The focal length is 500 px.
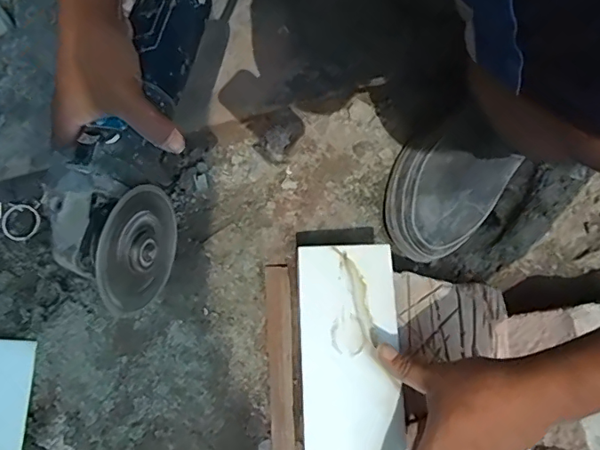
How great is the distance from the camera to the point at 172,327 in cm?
50.9

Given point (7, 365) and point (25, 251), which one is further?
point (25, 251)

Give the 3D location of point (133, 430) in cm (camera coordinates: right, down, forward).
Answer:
(-16.6, 20.6, 49.1)

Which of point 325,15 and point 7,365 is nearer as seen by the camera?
point 7,365

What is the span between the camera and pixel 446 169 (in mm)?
538

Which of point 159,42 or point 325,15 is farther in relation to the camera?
point 325,15

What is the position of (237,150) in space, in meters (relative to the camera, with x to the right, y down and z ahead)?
(-0.073, -0.087, 0.580)

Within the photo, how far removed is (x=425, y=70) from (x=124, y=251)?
39.1cm

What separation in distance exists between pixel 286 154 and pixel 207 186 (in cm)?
9.8

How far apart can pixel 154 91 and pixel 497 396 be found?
1.087 feet

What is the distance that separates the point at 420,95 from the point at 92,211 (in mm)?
387

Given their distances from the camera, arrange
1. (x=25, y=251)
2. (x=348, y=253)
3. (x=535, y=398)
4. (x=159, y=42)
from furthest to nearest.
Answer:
(x=25, y=251)
(x=348, y=253)
(x=159, y=42)
(x=535, y=398)

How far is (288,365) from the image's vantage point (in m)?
0.511

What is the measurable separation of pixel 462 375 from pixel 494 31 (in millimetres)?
242

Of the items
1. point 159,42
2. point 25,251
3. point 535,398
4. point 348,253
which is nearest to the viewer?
point 535,398

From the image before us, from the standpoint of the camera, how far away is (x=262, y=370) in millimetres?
530

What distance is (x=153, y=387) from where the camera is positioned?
1.630 ft

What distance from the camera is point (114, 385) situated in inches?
19.25

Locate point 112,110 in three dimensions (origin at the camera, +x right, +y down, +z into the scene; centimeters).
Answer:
(-13.8, -8.4, 36.1)

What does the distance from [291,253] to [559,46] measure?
38.6cm

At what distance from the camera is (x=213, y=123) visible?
551 millimetres

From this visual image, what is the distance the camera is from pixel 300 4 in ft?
1.961

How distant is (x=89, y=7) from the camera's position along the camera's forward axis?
1.106ft
